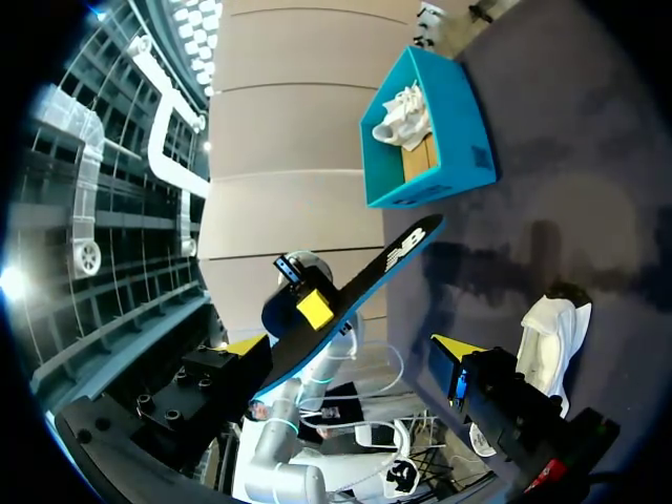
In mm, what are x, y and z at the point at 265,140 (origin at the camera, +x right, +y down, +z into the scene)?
(-709, -978, 1543)

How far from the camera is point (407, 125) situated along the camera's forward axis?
45.8cm

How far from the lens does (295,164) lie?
5.643 feet

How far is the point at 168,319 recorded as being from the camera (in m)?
3.748

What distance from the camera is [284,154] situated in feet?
5.416

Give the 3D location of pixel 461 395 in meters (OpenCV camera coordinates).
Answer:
(0.045, 0.056, 0.069)

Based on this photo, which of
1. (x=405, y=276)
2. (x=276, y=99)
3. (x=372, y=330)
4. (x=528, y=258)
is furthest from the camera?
(x=372, y=330)

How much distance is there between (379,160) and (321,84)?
4.650 ft

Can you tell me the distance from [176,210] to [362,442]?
6.025 metres

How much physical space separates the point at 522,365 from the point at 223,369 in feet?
1.114

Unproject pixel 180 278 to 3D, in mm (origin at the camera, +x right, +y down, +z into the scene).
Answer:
(-4796, 572, 4836)

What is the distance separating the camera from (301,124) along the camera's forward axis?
61.29 inches

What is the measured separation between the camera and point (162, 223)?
3.723m

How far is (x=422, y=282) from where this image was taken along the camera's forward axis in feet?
2.076

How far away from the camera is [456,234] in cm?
46.7

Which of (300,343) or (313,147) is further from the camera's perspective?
(313,147)

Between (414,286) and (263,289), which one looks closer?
(414,286)

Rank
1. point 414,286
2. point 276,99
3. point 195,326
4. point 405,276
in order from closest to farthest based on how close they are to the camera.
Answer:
1. point 414,286
2. point 405,276
3. point 276,99
4. point 195,326

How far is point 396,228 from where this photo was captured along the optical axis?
2.551ft

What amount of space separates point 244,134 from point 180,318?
4.912 meters

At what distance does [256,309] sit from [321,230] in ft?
2.826

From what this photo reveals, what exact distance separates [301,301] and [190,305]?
640.2cm

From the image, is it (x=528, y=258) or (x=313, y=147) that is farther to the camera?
(x=313, y=147)
